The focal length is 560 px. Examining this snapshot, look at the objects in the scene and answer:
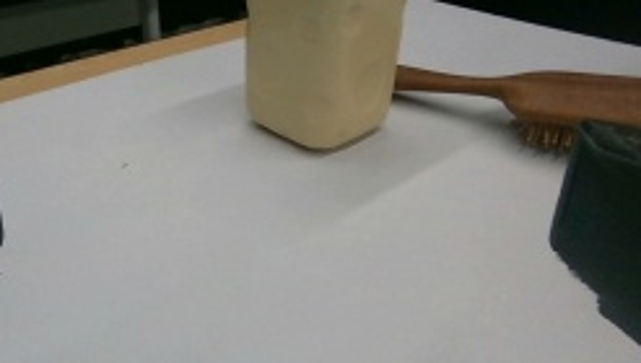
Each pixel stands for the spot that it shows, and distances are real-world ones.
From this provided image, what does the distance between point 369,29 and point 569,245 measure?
26.8 centimetres

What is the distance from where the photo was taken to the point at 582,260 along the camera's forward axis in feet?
0.291

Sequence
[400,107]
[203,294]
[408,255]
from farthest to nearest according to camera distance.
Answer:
[400,107] → [408,255] → [203,294]

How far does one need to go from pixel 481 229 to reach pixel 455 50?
28.4 cm

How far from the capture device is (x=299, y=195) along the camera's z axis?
0.329 metres

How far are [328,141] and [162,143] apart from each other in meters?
0.111

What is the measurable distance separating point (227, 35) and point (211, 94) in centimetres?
19.5

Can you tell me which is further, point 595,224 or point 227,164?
point 227,164

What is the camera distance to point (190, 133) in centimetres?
38.3

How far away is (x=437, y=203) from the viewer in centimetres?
33.6

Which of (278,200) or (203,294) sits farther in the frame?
(278,200)

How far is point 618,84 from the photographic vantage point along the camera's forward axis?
39.7 cm

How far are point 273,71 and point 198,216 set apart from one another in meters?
0.110

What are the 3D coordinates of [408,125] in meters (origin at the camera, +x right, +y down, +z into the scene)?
(0.062, -0.041, 0.418)

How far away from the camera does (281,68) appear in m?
0.349

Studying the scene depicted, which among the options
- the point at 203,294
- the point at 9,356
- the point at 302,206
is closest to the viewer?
the point at 9,356

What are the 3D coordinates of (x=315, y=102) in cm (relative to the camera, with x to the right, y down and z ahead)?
(-0.4, -4.9, 34.7)

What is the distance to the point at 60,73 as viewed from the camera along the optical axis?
0.498 metres

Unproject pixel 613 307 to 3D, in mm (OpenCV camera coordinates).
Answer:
(40, 17, 85)

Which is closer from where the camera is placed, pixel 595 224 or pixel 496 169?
pixel 595 224

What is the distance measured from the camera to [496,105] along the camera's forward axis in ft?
1.503

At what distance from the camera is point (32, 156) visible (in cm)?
34.0

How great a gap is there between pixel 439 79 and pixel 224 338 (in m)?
0.275
